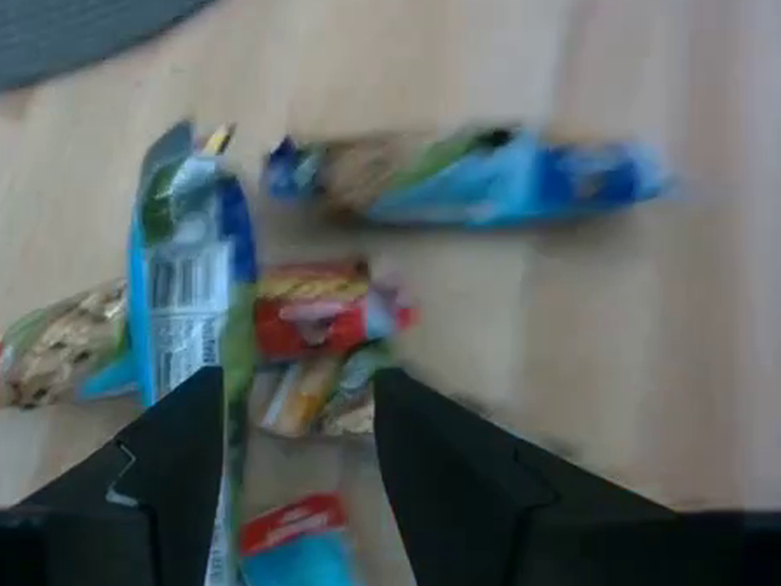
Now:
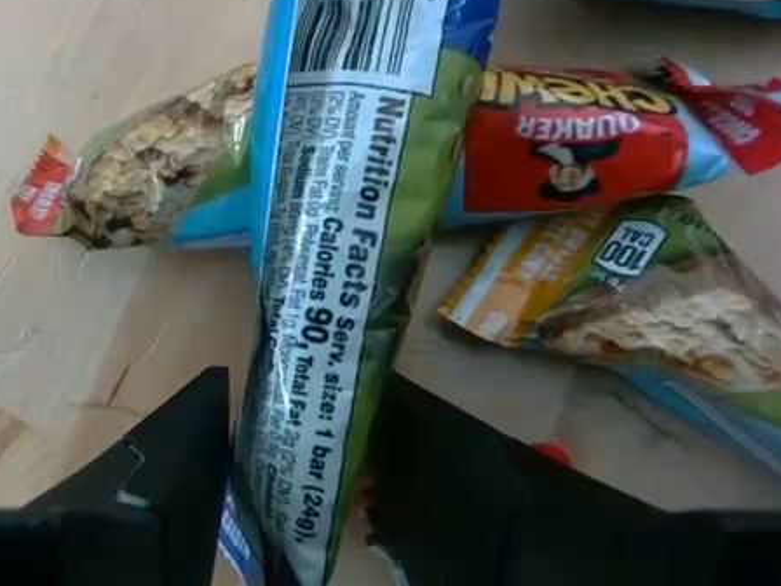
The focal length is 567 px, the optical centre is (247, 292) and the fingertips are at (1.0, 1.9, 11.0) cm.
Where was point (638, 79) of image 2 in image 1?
[349, 267]
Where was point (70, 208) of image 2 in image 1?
[10, 388]
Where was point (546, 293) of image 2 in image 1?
[314, 403]
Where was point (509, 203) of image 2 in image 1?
[287, 353]
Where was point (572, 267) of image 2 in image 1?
[326, 386]
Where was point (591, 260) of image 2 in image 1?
[336, 381]
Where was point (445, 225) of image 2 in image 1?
[258, 367]
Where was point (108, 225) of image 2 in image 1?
[35, 395]
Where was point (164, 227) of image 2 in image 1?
[70, 390]
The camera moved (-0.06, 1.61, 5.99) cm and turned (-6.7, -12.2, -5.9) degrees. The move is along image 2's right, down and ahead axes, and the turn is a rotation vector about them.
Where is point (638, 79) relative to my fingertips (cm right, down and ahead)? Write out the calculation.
In image 1: (349, 267)
Lens distortion: small
With the camera's turn undone = (349, 267) rotated by (6.7, 12.2, 5.9) degrees = (488, 214)
Disparity in x = 488 - 638 = -150 px
Pixels from centre = 488 - 247 = 241 px
Depth = (focal length * move right - pixels from centre * move ahead) / disparity = (567 * (-0.06) - 241 * 5.99) / (-150) = (-34.02 - 1443.59) / (-150) = -1477.61 / (-150) = 9.9 cm
Right of the camera = (x - centre x) * depth / focal length = (638 - 247) * 9.9 / 567 = 6.8 cm
Down from the camera = (y - centre y) * depth / focal length = (79 - 292) * 9.9 / 567 = -3.7 cm
Offset = (right, down, depth) - fingertips = (6.8, -3.7, 9.9) - (1.0, 1.9, 11.0) = (5.8, -5.6, -1.1) cm
Is that point where the fingertips would close? no
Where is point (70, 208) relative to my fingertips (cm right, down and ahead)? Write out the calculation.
In image 1: (10, 388)
Lens distortion: small
With the camera's turn undone = (10, 388) rotated by (6.7, 12.2, 5.9) degrees = (139, 300)
Disparity in y = 300 - 208 = 92 px
Pixels from centre = 300 - 292 = 8 px
Depth = (focal length * move down - pixels from centre * move ahead) / disparity = (567 * 1.61 - 8 * 5.99) / 92 = (912.87 - 47.92) / 92 = 864.95 / 92 = 9.4 cm
Right of the camera = (x - centre x) * depth / focal length = (70 - 247) * 9.4 / 567 = -2.9 cm
Down from the camera = (y - centre y) * depth / focal length = (208 - 292) * 9.4 / 567 = -1.4 cm
Offset = (right, down, depth) - fingertips = (-2.9, -1.4, 9.4) - (1.0, 1.9, 11.0) = (-3.9, -3.3, -1.6) cm
Is that point where the fingertips would close? no
